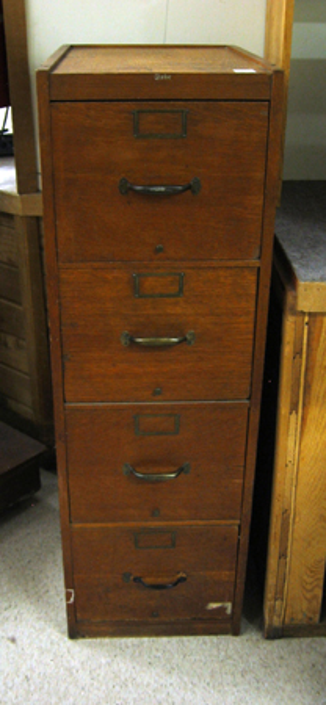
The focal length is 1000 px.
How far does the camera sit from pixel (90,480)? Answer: approximately 2004 mm
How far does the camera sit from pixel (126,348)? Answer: approximately 1874 mm
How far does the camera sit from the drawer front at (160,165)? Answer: approximately 1733 mm
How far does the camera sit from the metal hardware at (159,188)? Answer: approximately 1735 mm
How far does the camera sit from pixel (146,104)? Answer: approximately 1692 mm
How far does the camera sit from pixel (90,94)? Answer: approximately 1683 mm
